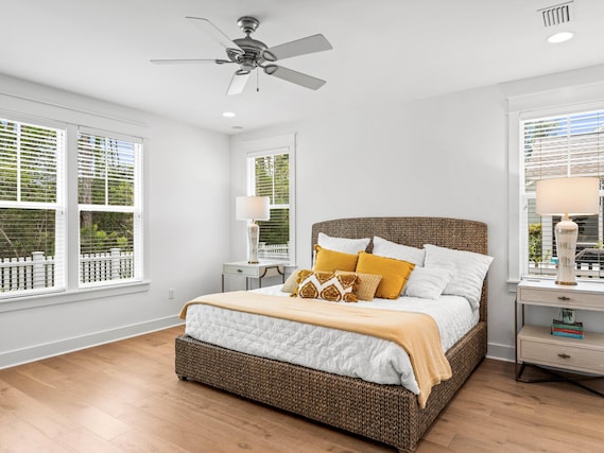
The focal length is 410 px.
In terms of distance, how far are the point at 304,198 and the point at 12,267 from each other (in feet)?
10.0

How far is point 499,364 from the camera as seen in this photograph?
3.62 m

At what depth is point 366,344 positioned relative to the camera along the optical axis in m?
2.31

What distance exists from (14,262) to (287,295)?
2.45m

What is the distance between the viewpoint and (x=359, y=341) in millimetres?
2341

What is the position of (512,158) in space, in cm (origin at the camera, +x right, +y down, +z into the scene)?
(190, -61, 370)

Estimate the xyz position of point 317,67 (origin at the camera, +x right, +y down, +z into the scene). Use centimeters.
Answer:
(13, -132, 336)

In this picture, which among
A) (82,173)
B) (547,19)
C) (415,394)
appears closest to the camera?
(415,394)

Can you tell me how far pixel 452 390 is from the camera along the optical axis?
109 inches

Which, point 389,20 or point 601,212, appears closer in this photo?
point 389,20

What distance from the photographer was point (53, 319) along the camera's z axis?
3.83 metres

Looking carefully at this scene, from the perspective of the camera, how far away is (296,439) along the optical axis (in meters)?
2.33

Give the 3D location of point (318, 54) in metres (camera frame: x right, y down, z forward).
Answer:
(0.13, -1.31, 3.10)

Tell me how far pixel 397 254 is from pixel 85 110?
11.2 feet

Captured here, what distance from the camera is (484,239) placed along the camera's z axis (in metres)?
3.78

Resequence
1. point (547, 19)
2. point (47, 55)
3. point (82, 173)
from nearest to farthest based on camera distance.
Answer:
1. point (547, 19)
2. point (47, 55)
3. point (82, 173)

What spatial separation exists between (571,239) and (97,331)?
4.44 meters

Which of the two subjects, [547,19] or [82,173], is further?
[82,173]

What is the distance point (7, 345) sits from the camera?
138 inches

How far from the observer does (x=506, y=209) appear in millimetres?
3723

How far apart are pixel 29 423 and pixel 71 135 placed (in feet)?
8.65

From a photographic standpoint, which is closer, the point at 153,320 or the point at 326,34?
the point at 326,34

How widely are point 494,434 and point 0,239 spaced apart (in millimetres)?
4040
